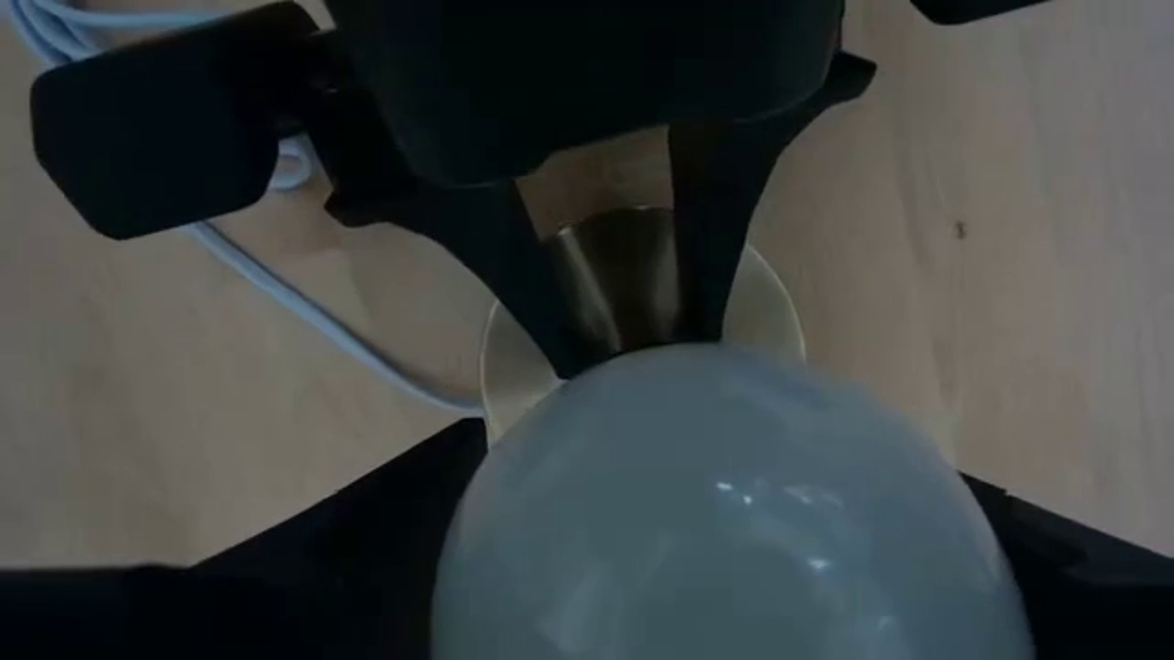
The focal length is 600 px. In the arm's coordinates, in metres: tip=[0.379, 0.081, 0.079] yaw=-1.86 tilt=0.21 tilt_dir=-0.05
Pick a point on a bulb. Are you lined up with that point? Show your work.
Bulb: pixel (725, 505)
Where the gripper would land: (647, 435)
Error right in the picture ≈ 0.006 m
Error up in the picture ≈ 0.008 m, after correcting for the viewing angle (in raw pixels, the point is below the landing spot)
Picture right, in the arm's axes = (cos(yaw), sin(yaw)) = (cos(-1.86), sin(-1.86)) = (-0.285, -0.958)
Picture up, in the arm's axes = (-sin(yaw), cos(yaw)) = (0.958, -0.285)
Move = error right × picture right + error up × picture up = 0.006 × (-0.285, -0.958) + 0.008 × (0.958, -0.285) = (0.006, -0.008) m
Goal = tip + move = (0.379, 0.081) + (0.006, -0.008) = (0.385, 0.073) m
Length of the move = √(0.006² + (-0.008)²) = 0.010 m
Lined up (within 0.02 m)? 0.010 < 0.02, so yes
